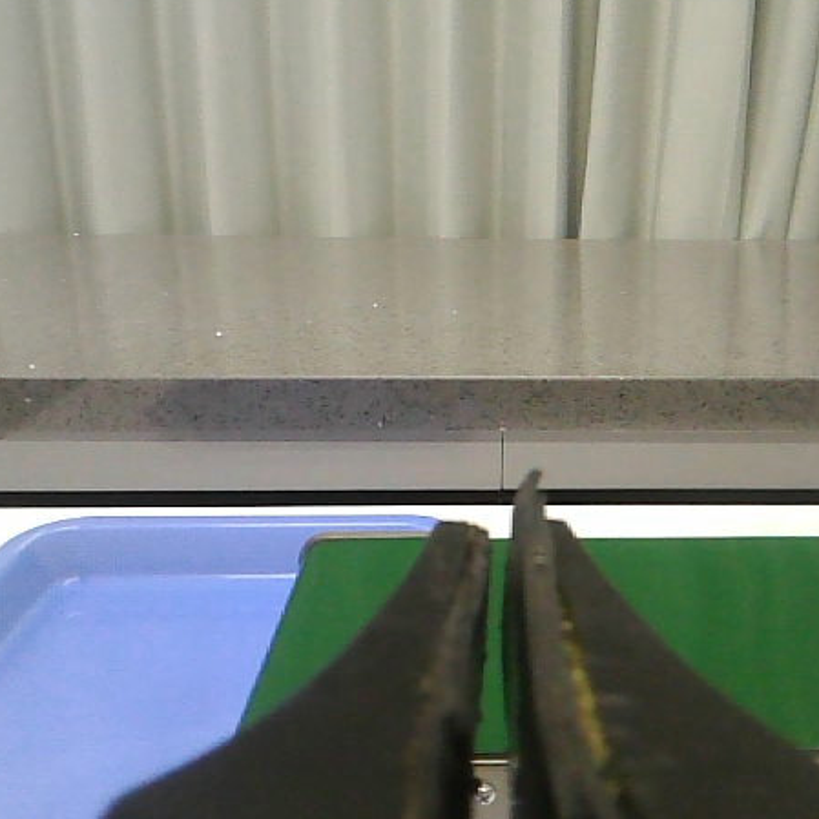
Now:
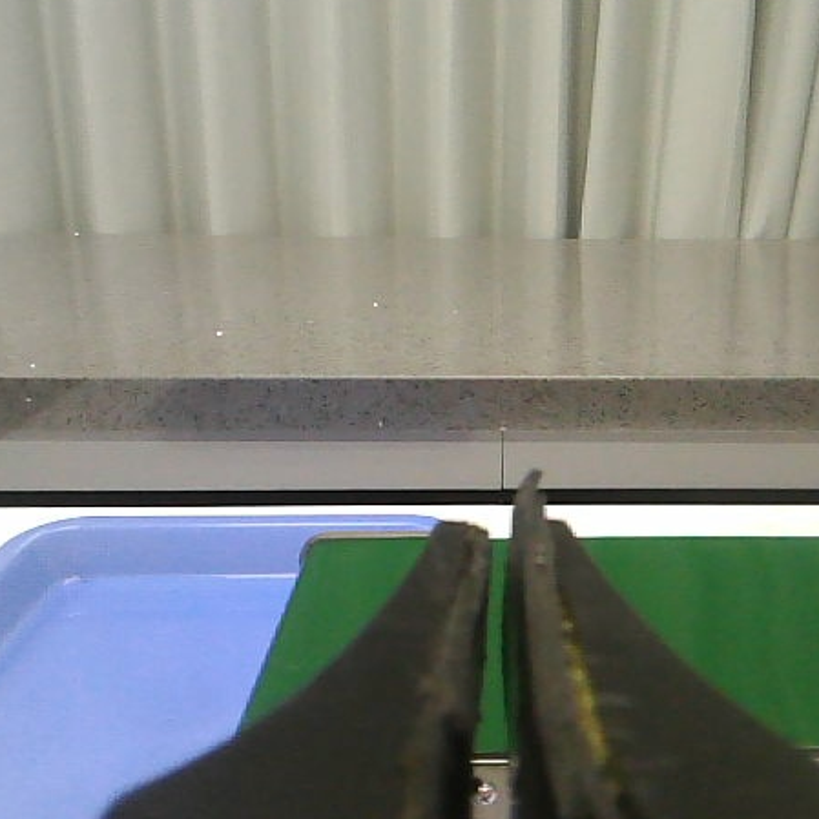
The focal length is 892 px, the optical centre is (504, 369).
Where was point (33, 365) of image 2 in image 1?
[32, 366]
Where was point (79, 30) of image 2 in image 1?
[78, 30]
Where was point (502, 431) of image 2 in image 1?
[501, 431]
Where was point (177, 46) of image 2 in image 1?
[177, 47]
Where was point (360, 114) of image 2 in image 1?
[359, 114]
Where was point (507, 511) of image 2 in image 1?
[507, 511]
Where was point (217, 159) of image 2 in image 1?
[217, 160]
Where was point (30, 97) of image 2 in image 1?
[29, 98]
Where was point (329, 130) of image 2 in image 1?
[328, 131]
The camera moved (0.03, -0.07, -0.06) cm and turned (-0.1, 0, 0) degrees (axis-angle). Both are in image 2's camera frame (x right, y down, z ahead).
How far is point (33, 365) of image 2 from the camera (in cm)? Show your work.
Same point in image 1: (32, 366)
Lens distortion: small
Without the rotation = (32, 366) rotated by (0.1, 0, 0) degrees = (32, 364)
Disparity in x = 32 − 33 = -1 px, too small to triangulate
Depth by eye ≈ 62.4 cm
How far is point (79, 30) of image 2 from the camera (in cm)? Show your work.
Same point in image 1: (78, 30)
Lens distortion: small
Without the rotation = (78, 30) rotated by (0.1, 0, 0) degrees = (78, 28)
Disparity in y = 28 − 30 = -2 px, too small to triangulate
Depth by eye ≈ 105.6 cm
